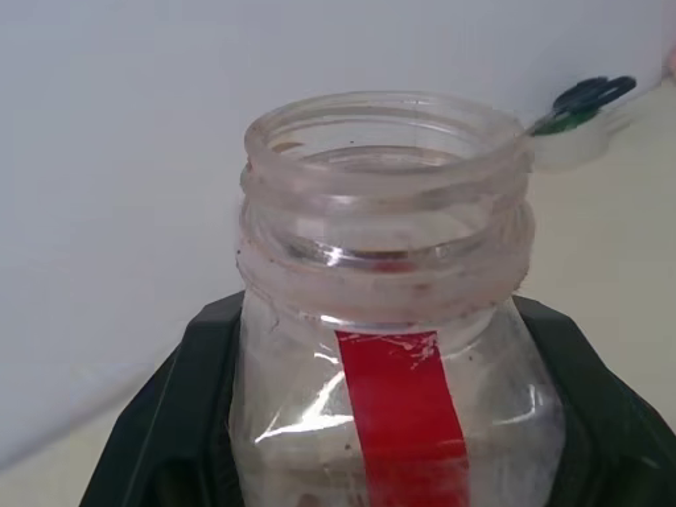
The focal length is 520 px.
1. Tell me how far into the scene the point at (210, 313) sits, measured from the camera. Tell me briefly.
7.8 cm.
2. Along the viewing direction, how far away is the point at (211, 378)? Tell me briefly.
The point at (211, 378) sits about 6.7 cm away.
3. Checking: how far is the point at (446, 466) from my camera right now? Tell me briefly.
6.1 cm from the camera.
